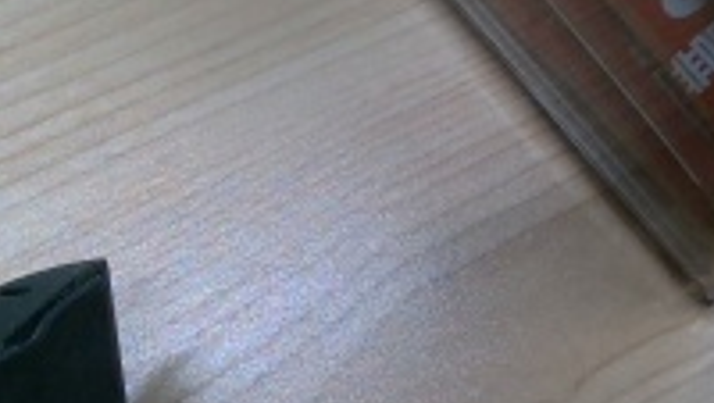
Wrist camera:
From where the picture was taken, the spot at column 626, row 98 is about 0.120 m away.
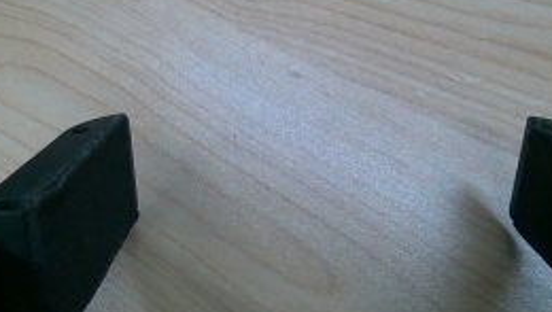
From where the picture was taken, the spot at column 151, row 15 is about 0.127 m away.
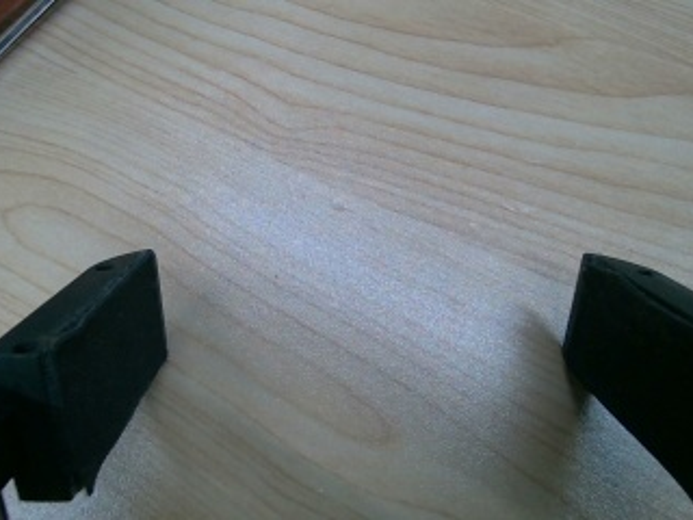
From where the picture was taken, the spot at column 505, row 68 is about 0.138 m away.
